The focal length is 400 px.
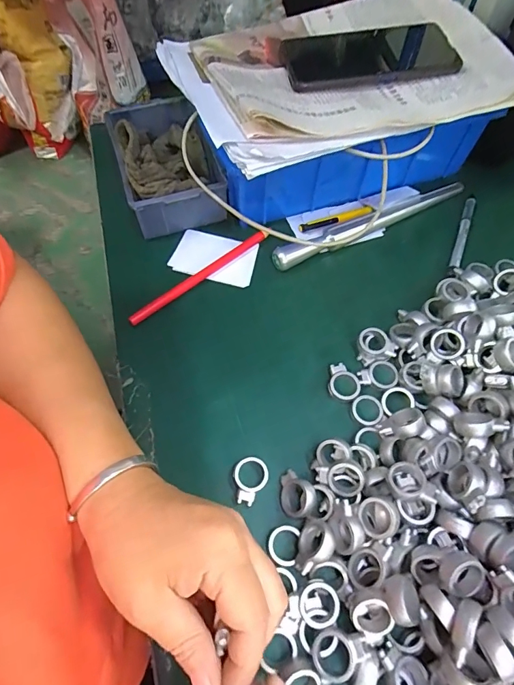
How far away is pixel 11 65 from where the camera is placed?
1.49m

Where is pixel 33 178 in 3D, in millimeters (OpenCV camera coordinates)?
(-963, -707, 1719)

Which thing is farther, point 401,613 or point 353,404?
point 353,404

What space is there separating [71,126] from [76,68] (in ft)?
0.71

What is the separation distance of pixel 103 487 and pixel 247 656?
0.10 metres

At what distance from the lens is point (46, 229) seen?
148.4 centimetres

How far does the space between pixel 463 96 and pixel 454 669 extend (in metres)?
0.43

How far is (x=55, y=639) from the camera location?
19.1 cm

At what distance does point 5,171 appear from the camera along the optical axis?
5.401 feet

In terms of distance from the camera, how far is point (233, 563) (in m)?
0.19

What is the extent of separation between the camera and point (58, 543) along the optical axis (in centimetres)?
20.6

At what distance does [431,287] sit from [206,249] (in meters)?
0.23

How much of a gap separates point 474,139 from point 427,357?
0.25 metres

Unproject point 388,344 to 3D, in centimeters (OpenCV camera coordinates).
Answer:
(11.3, 0.1, 34.3)

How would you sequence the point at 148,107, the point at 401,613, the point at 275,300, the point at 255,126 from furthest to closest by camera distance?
the point at 148,107
the point at 275,300
the point at 255,126
the point at 401,613

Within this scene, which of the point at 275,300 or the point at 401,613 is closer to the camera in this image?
the point at 401,613

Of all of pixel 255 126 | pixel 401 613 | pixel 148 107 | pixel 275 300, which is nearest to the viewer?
pixel 401 613

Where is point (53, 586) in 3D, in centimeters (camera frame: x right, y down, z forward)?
(-10.1, 12.1, 19.7)

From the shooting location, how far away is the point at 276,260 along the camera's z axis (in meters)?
0.39

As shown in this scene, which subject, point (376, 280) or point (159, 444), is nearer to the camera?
point (159, 444)

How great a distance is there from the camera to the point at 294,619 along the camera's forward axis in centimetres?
25.7

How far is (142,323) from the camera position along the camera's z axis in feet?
1.21

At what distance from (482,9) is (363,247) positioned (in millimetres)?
260
